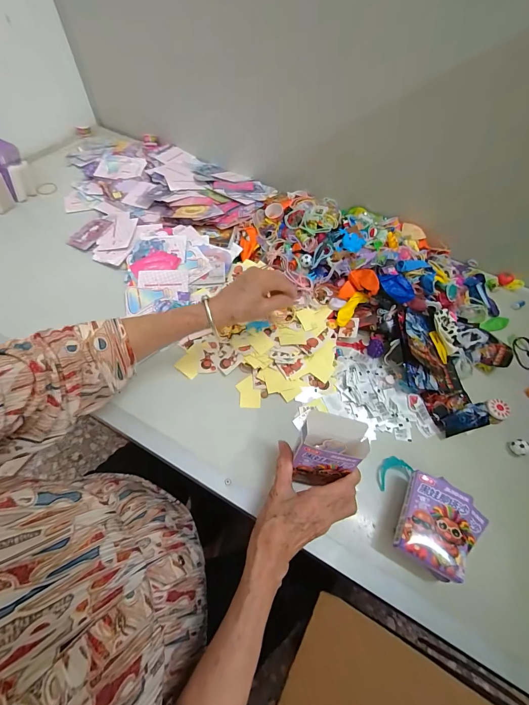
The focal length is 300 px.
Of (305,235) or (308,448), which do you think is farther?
(305,235)

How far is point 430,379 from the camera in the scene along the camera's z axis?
1.476 ft

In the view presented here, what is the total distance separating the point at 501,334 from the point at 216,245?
55.3cm

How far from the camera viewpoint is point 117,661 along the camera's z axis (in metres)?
0.23

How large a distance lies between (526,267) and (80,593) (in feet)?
3.05

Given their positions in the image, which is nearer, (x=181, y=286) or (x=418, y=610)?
(x=418, y=610)

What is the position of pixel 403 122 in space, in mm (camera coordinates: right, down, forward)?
(251, -415, 535)

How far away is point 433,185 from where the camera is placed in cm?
62.9

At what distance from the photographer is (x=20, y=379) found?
0.27 m

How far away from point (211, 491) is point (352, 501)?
0.17 m

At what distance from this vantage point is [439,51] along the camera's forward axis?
0.43m

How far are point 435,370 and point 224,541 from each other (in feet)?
2.05

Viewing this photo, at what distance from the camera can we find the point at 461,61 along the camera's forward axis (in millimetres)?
448

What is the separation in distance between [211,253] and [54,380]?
347 millimetres

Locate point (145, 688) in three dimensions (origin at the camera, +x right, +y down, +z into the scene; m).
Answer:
(-0.096, 0.270, 0.238)

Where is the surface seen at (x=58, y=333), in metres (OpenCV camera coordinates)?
(-0.228, -0.021, 0.327)

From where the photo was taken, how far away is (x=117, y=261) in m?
0.56

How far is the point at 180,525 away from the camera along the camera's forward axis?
42.1cm

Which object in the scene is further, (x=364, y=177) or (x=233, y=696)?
(x=364, y=177)

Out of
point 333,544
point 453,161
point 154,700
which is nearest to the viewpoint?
point 154,700

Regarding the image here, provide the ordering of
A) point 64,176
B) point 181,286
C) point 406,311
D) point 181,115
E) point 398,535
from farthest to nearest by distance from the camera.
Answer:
point 181,115
point 64,176
point 181,286
point 406,311
point 398,535

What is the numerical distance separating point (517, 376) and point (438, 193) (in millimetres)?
411

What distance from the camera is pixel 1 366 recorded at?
259 mm
